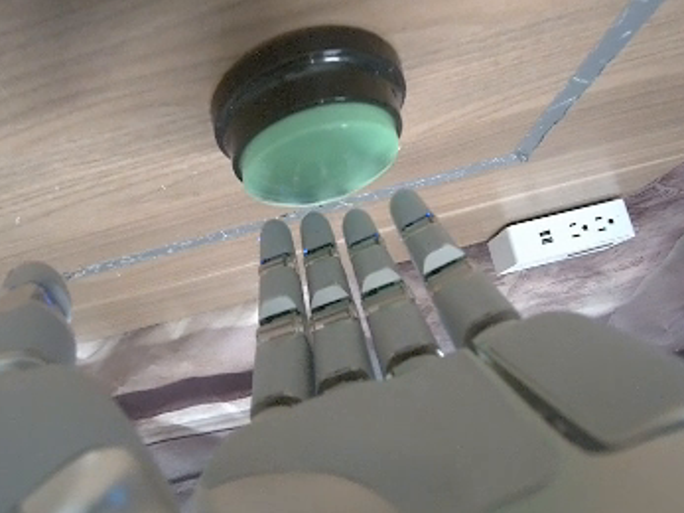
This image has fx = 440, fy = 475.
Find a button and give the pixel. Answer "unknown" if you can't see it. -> column 310, row 119
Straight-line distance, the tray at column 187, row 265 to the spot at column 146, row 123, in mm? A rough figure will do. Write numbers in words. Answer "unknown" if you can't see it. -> unknown
